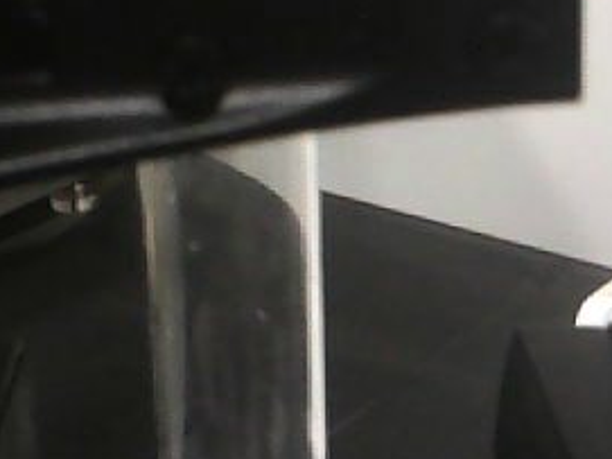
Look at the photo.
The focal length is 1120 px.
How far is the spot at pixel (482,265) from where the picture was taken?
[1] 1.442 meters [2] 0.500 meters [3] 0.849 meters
3
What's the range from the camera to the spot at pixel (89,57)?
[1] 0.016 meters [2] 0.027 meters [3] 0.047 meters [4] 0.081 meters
4
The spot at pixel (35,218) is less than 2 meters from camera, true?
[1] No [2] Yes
2
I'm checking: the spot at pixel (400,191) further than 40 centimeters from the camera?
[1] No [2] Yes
2
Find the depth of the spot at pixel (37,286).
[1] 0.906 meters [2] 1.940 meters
1
